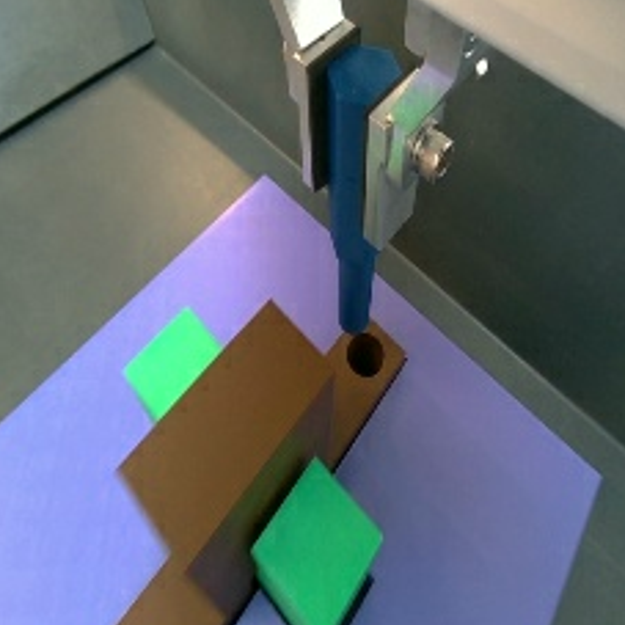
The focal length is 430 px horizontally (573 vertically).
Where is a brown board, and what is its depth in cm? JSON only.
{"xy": [251, 439], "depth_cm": 12.5}
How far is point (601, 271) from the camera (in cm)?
24.6
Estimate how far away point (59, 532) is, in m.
0.183
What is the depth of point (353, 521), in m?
0.139
